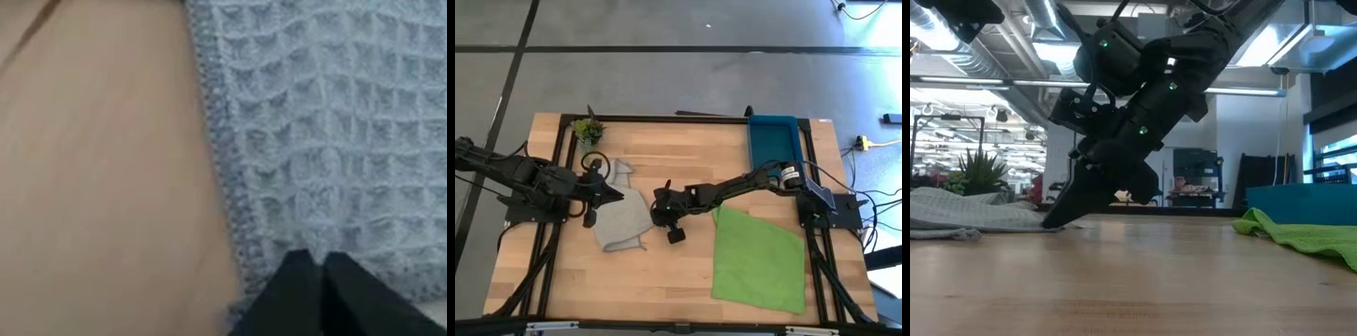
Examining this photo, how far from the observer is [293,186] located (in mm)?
113

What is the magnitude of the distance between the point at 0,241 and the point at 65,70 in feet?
0.127

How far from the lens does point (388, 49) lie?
0.123 metres

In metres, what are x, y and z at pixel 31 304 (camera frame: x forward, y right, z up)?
(0.109, -0.036, -0.026)

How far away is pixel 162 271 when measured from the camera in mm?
113

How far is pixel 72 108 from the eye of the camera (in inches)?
4.90

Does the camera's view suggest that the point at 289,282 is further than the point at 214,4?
No

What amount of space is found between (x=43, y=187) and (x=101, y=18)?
0.041 m

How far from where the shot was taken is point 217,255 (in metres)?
0.115

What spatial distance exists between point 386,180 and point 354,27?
0.033 metres

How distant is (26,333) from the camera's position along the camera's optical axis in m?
0.107

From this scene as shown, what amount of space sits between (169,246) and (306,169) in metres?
0.031

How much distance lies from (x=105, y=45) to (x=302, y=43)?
0.143 ft

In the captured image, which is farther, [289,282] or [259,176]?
[259,176]

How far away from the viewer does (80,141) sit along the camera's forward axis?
12.2 centimetres

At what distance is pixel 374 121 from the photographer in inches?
4.66

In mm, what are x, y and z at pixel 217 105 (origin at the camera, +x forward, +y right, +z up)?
(119, -1, 13)

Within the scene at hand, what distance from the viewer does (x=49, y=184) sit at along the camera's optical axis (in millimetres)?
118

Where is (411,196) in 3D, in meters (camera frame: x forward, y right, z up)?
(0.116, 0.038, -0.006)

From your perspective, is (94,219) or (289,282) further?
(94,219)
